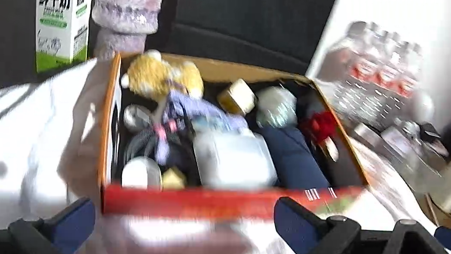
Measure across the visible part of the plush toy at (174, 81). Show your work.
Real span ≈ 10.3 cm
Edge pixels: (129, 67), (202, 91)
Apparent span = √((202 − 129)² + (91 − 67)²) = 77 px
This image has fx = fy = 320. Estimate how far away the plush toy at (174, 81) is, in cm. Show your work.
Distance from the camera = focal length × real span / apparent span = 320 × 10.3 / 77 = 42.8 cm
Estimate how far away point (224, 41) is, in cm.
51.9
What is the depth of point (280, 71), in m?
0.53
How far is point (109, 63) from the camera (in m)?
0.46
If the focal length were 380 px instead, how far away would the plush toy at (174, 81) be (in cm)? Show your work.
Distance from the camera = focal length × real span / apparent span = 380 × 10.3 / 77 = 50.8 cm
